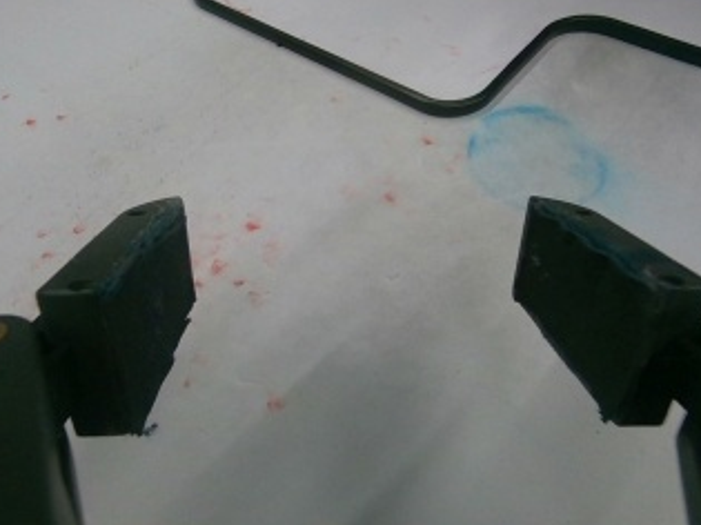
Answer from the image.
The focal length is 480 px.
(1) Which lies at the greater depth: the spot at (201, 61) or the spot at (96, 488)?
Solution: spot at (201, 61)
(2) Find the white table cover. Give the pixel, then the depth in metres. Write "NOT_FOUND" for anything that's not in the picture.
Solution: (337, 359), 0.129 m
